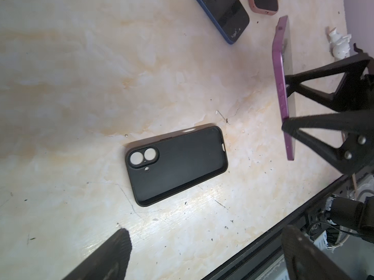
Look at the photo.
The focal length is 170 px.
Need the left-right offset of the phone case at (175, 165) wrt the fingertips. I need it in mm. Return JSON. Use signs: + is left.
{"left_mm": 40}
how far away is the phone case at (175, 165) from the camera in this shot
I need it in mm. Return JSON.
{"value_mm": 248}
